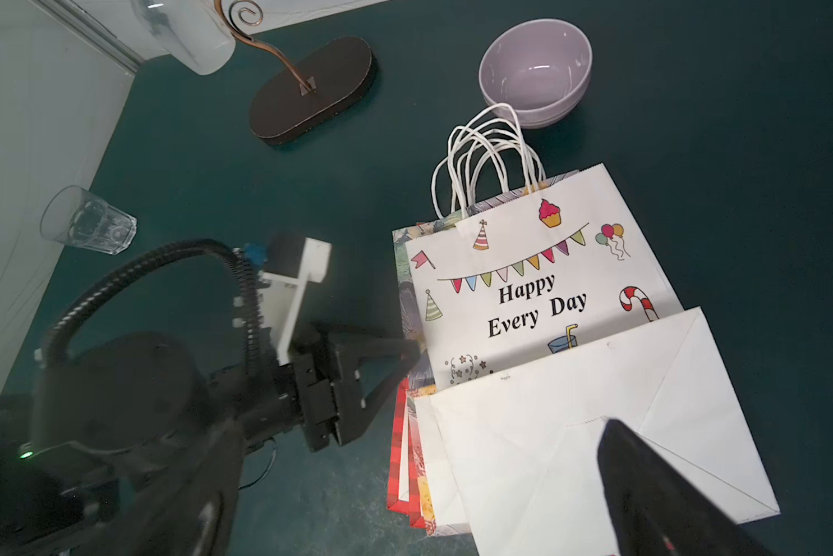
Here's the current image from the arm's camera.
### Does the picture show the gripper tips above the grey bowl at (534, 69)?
No

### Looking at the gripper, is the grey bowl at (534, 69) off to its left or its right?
Right

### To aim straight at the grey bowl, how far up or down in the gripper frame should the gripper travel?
Up by 45mm

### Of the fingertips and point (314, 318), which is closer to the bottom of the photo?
The fingertips

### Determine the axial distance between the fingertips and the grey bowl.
410mm

